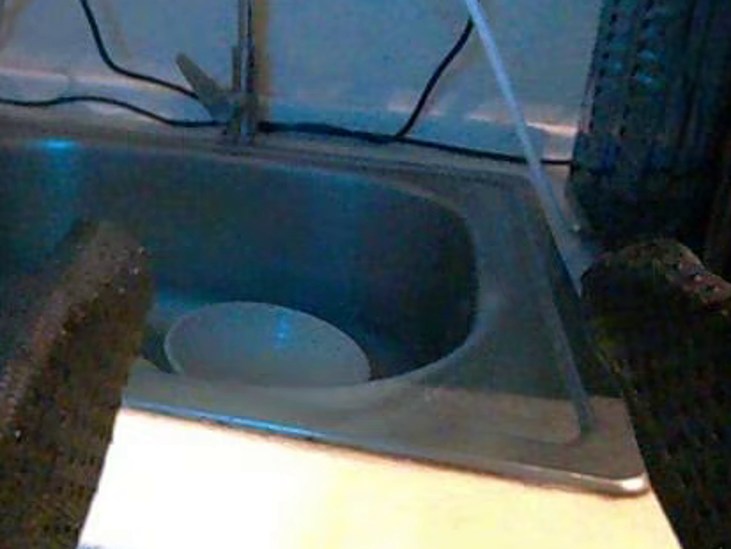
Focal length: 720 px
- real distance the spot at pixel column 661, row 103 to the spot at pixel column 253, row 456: 27.1 centimetres
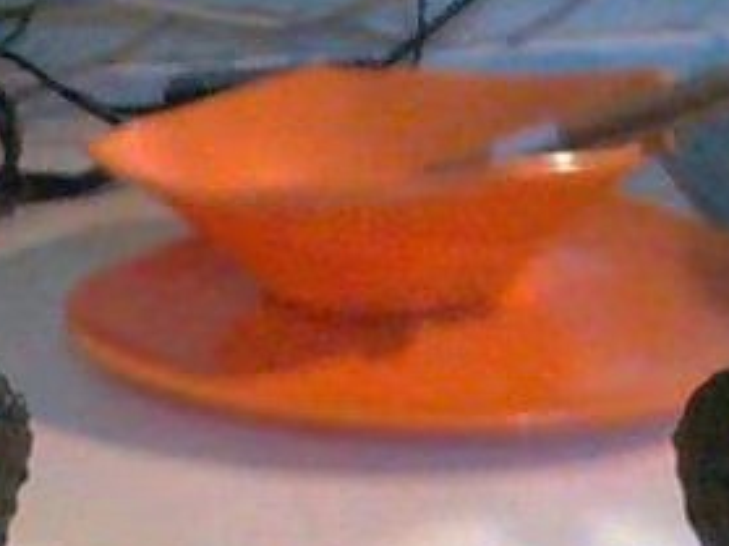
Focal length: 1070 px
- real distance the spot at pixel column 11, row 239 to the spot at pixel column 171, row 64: 23.9 centimetres
